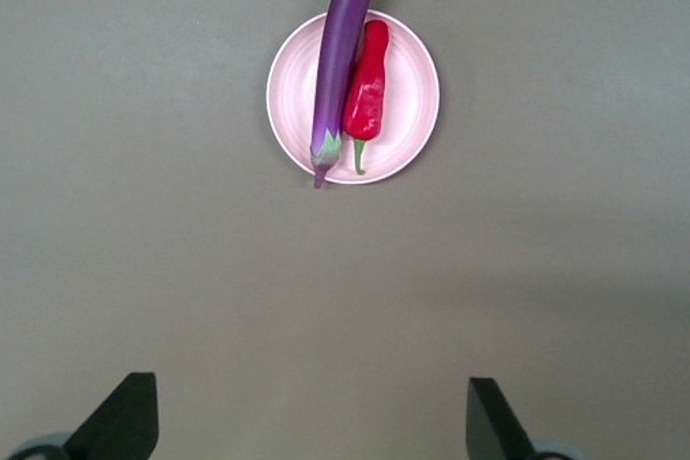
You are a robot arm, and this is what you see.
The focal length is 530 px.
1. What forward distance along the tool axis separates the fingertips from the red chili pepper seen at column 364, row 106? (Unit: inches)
Roughly 16.7 in ahead of the tips.
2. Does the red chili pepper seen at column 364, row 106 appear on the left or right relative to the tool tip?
Right!
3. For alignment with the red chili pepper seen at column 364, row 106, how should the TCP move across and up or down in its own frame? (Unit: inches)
It's 1.2 in to the right and 5.4 in up.
